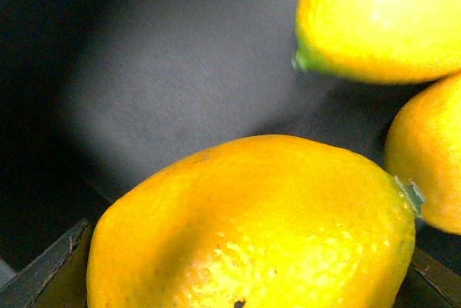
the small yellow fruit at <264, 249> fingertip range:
3.4cm
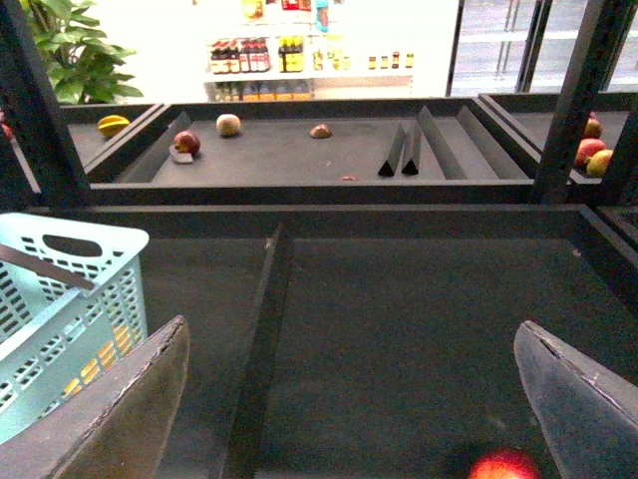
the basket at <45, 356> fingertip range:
40.2cm
